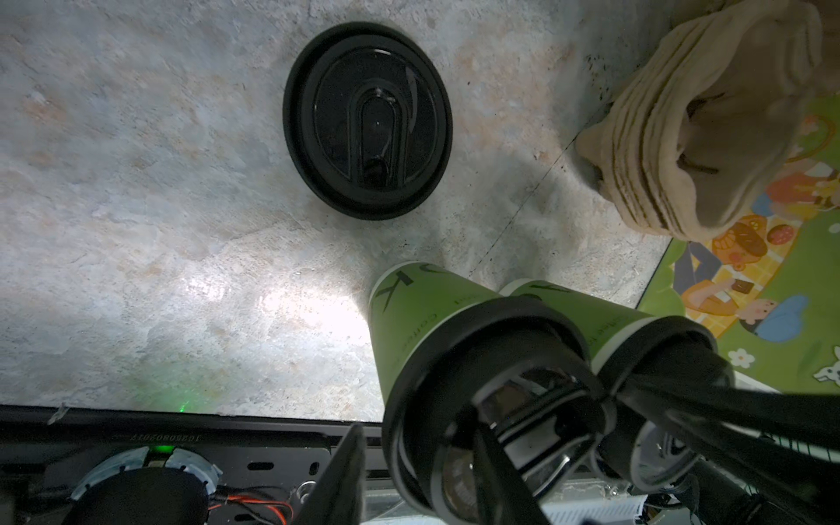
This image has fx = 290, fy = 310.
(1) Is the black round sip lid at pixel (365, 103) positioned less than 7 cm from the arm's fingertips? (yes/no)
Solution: no
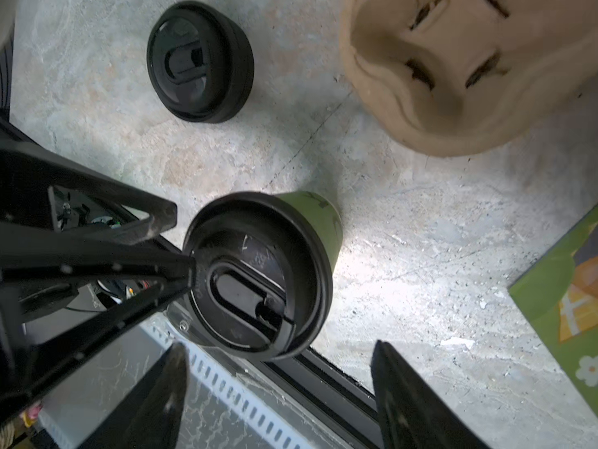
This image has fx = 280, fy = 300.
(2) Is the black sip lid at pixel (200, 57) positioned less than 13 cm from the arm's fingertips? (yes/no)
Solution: no
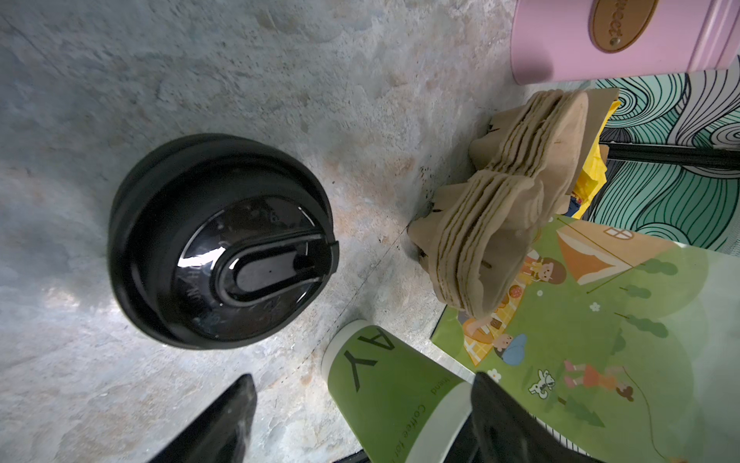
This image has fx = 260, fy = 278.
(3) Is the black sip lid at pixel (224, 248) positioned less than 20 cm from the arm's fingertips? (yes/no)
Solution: yes
